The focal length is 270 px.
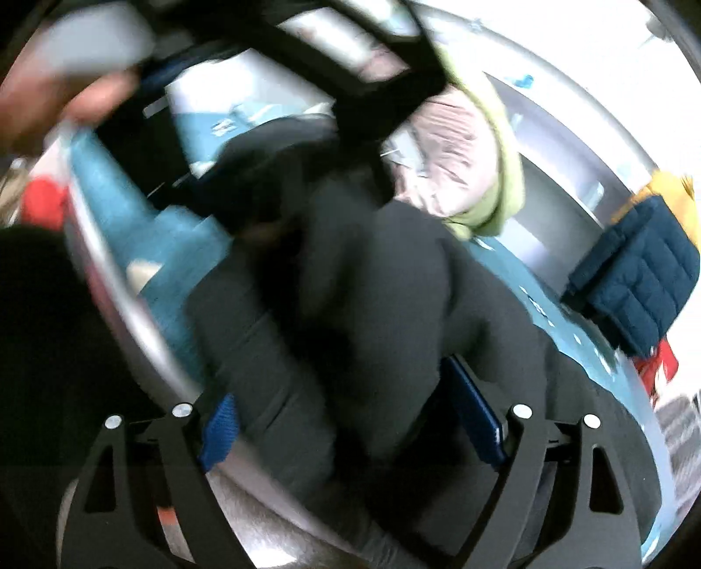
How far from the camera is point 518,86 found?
0.73 m

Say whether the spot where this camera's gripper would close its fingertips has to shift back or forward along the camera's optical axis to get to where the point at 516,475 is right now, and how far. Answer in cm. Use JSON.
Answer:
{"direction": "back", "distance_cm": 8.6}

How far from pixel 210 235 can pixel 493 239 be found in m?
1.14

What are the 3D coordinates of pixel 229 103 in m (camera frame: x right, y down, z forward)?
(-0.392, -0.589, 0.662)

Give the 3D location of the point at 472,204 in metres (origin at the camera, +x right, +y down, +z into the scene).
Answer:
(0.312, -0.207, 0.622)

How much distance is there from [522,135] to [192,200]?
1240mm

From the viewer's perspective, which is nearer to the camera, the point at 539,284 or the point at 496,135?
the point at 496,135

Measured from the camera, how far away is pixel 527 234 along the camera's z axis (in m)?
1.03

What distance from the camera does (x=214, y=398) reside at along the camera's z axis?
82mm

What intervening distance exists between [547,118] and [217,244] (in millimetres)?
1240

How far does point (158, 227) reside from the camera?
26.0 centimetres

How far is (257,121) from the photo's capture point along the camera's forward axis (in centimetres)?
70.2

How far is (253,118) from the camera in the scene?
0.70 metres

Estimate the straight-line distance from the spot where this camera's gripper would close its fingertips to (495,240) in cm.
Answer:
118.0

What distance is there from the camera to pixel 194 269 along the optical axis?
24.0 centimetres

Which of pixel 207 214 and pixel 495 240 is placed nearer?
pixel 207 214

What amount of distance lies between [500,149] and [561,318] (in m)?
0.62

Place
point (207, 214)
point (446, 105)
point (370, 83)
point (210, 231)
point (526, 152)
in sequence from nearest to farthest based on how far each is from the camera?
1. point (370, 83)
2. point (207, 214)
3. point (210, 231)
4. point (446, 105)
5. point (526, 152)

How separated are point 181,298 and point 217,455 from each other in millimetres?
187

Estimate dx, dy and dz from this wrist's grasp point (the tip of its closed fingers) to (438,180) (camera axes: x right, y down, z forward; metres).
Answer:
(0.207, -0.286, 0.458)

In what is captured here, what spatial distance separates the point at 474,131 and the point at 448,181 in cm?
16.0

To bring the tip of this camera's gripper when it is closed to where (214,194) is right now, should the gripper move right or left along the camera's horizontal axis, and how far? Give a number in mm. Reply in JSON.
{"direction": "left", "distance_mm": 70}

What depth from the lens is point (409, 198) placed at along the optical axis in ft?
1.98

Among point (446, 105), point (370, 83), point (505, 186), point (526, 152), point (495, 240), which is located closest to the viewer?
point (370, 83)

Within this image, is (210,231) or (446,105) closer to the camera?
(210,231)

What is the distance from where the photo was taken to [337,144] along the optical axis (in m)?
0.09

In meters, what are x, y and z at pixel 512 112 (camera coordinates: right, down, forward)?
(0.689, -0.737, 0.820)
